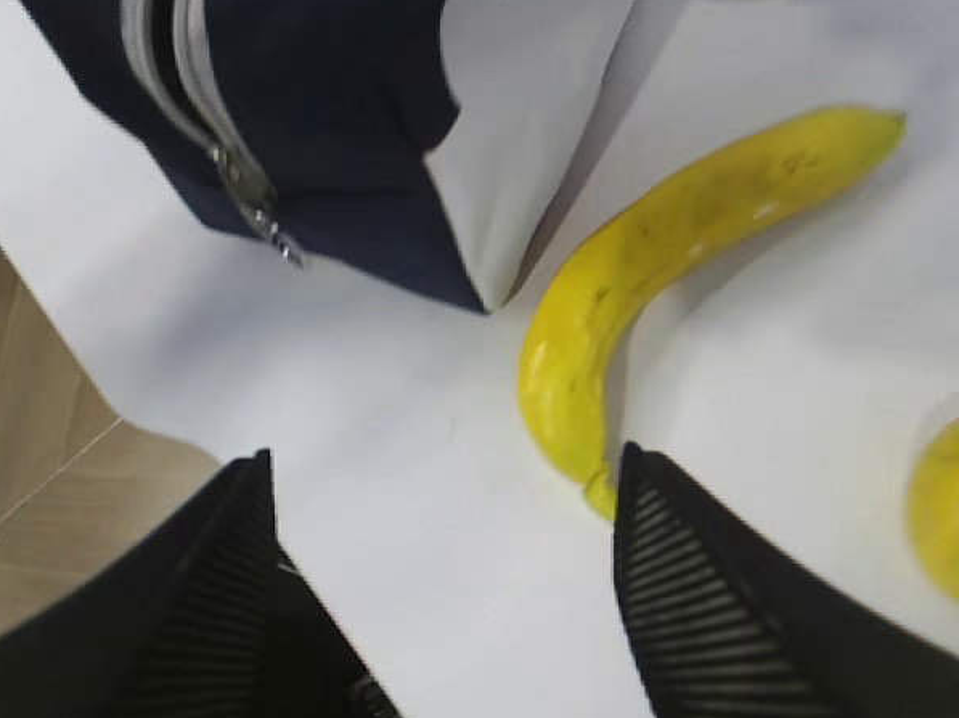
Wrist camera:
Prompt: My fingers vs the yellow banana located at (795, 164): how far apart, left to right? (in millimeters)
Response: Right by 139mm

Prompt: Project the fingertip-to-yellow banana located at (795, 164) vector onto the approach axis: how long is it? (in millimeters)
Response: 200mm

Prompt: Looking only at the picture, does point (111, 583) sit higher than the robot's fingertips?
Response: No

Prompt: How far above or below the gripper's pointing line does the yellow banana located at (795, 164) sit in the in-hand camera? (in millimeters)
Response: Up by 7mm

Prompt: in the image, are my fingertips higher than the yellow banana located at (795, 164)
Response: No

